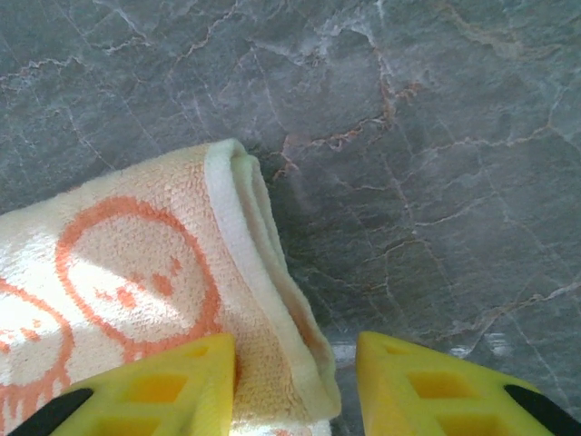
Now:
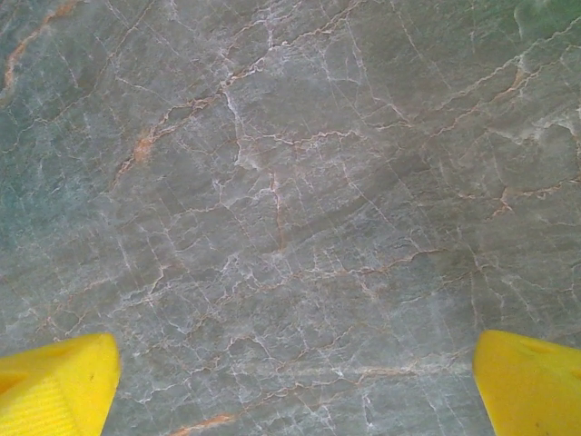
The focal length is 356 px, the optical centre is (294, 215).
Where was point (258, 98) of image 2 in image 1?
out of view
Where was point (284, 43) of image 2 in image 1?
out of view
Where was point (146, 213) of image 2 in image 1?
out of view
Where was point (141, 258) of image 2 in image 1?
out of view
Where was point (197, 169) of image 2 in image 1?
out of view
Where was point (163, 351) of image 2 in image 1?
out of view
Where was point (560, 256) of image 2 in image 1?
[368, 237]
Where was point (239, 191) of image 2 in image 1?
out of view
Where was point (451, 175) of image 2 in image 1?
[212, 119]
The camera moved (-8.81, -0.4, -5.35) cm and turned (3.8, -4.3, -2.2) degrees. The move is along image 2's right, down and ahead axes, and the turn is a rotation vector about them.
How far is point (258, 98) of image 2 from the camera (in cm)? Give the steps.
In image 1: out of view, so can't triangulate
Estimated depth ≈ 18.5 cm
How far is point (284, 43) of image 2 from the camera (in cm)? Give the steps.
In image 1: out of view, so can't triangulate
Estimated depth ≈ 17.8 cm
